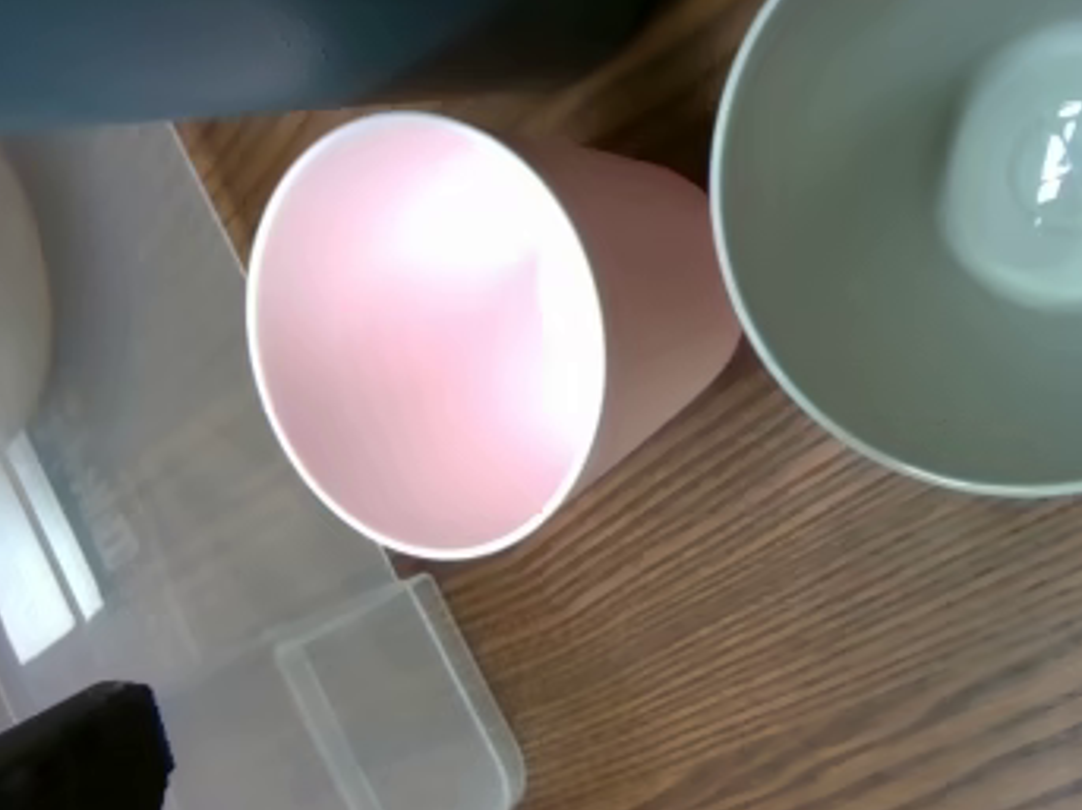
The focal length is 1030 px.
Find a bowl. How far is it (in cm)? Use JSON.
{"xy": [1055, 127], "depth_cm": 19.1}
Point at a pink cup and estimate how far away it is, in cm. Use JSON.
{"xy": [493, 316], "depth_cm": 22.2}
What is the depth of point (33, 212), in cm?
33.9
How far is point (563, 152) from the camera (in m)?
0.175
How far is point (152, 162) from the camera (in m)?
0.315
